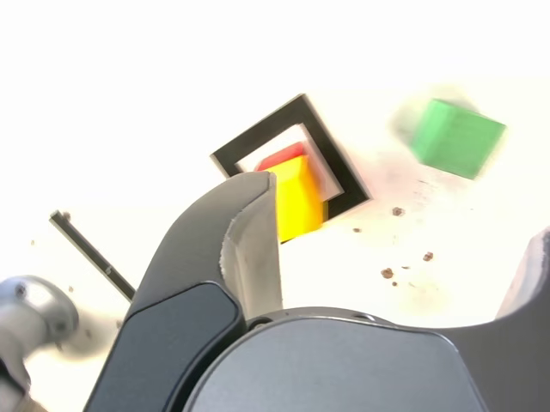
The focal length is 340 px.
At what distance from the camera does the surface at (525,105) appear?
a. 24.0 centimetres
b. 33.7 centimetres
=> a. 24.0 centimetres
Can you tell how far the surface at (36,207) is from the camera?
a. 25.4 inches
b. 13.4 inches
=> b. 13.4 inches
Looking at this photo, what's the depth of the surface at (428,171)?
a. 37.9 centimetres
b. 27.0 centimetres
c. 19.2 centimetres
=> b. 27.0 centimetres
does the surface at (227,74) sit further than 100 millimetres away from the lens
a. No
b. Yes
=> b. Yes
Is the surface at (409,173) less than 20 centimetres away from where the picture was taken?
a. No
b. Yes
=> a. No
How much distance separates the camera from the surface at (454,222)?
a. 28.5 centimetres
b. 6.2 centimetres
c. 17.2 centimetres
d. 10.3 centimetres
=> a. 28.5 centimetres
